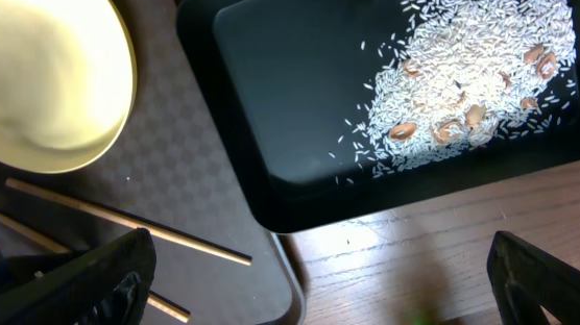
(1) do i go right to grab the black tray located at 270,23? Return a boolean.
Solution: False
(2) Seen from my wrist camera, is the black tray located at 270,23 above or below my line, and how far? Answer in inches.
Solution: Up: 1.7 inches
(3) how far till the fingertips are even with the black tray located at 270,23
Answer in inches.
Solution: 7.8 inches
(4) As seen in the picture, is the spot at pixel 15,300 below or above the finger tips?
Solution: Below
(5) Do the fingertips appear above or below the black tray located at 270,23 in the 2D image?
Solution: Below
